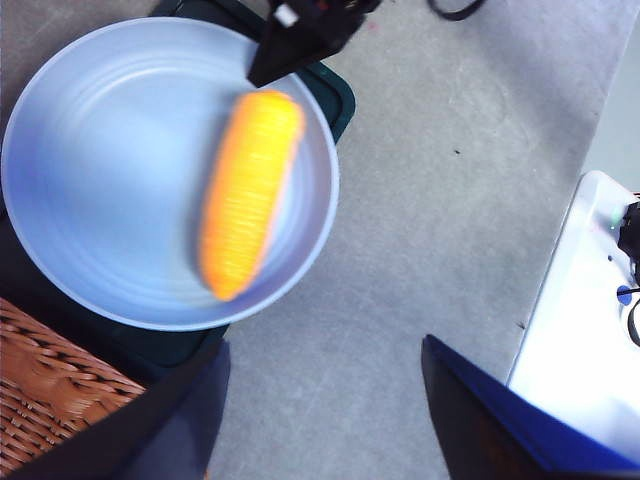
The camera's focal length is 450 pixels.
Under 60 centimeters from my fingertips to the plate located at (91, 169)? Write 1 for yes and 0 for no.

1

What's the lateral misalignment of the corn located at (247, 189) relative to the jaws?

0.052 meters left

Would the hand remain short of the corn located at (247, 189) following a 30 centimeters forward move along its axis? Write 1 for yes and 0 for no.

0

